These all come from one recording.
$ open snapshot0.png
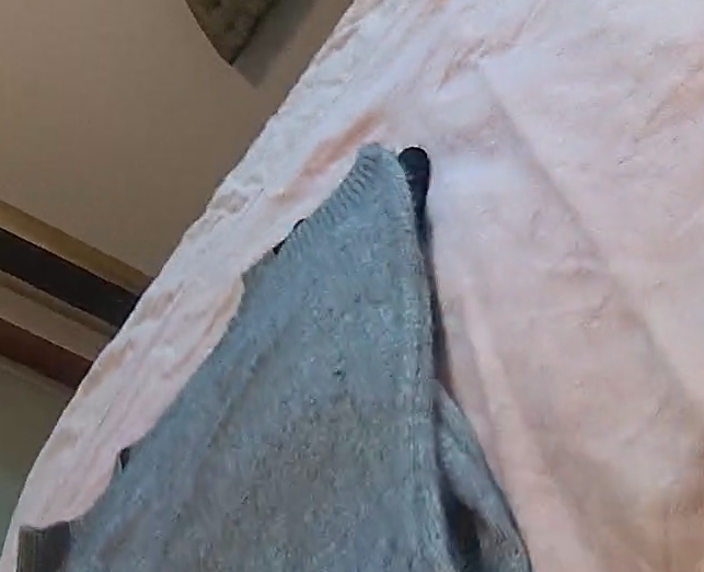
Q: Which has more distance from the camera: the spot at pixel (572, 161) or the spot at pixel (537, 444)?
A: The spot at pixel (572, 161)
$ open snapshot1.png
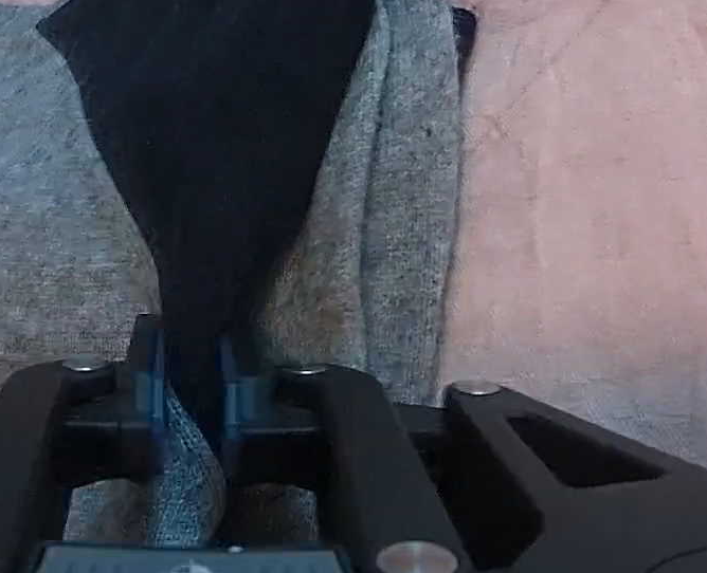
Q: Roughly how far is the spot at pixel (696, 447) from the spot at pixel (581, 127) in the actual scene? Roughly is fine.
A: 3 inches
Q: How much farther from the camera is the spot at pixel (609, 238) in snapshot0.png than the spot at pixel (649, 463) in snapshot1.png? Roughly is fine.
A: 5 inches
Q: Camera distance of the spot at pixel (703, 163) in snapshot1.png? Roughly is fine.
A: 6 inches
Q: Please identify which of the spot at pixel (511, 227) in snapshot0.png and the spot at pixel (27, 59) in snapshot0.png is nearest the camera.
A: The spot at pixel (511, 227) in snapshot0.png
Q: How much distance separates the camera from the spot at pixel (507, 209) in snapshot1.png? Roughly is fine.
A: 6 inches
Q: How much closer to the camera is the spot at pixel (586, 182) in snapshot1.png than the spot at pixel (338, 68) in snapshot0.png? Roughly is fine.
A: 16 inches
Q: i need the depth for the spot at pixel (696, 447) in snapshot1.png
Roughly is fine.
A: 5 inches
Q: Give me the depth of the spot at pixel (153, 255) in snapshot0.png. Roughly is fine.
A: 61 inches
